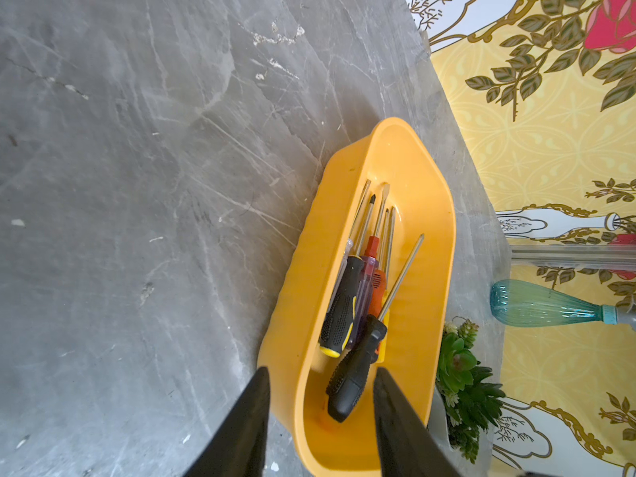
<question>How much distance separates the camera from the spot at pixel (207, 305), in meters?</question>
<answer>Somewhere near 0.174 m.</answer>
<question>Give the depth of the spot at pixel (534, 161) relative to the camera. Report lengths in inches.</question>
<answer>I'd say 21.2 in.</answer>
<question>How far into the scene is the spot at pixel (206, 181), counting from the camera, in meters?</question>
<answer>Somewhere near 0.175 m.</answer>
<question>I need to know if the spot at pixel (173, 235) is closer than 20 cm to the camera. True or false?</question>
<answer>true</answer>
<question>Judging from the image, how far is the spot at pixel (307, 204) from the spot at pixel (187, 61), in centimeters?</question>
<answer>approx 12.7 cm</answer>
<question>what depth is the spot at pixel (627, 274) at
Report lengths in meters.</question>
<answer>0.634 m, roughly.</answer>
